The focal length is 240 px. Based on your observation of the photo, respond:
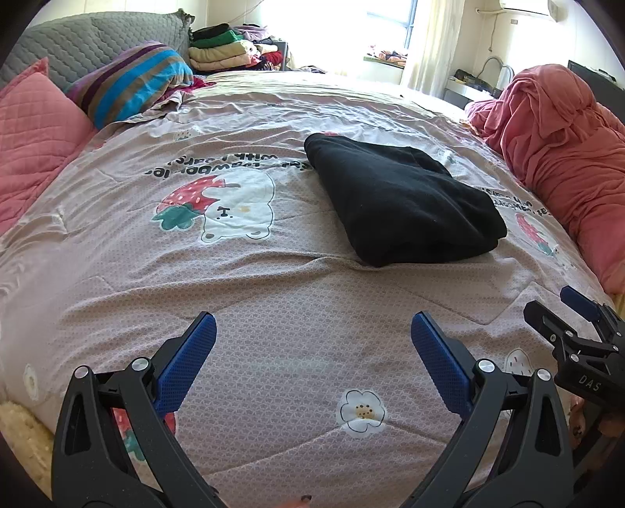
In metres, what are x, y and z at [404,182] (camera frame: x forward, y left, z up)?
(0.226, -0.094, 0.068)

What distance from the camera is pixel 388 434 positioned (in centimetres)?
11.7

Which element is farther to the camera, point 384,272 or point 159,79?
point 159,79

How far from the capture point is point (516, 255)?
0.786 ft

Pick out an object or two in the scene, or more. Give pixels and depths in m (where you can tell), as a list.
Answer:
- pink strawberry-print bedspread (273, 297): 0.185 m
- bundled red blanket (561, 156)
- black garment (402, 203): 0.198 m

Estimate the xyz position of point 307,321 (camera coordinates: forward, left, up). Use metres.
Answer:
(0.173, 0.004, -0.053)

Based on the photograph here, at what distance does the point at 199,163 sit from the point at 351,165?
23.8 cm

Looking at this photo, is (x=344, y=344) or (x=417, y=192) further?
(x=417, y=192)

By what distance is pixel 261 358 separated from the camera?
5.83 inches

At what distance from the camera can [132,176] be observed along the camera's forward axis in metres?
0.301

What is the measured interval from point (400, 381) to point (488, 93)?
117.06 inches

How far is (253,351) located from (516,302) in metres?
0.274

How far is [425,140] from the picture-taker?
523mm

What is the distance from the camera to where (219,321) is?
0.163m

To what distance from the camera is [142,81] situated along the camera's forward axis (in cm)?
49.0

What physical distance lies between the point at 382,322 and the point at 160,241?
22.4 cm

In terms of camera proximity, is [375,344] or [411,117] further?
[411,117]

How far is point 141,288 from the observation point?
0.164 meters
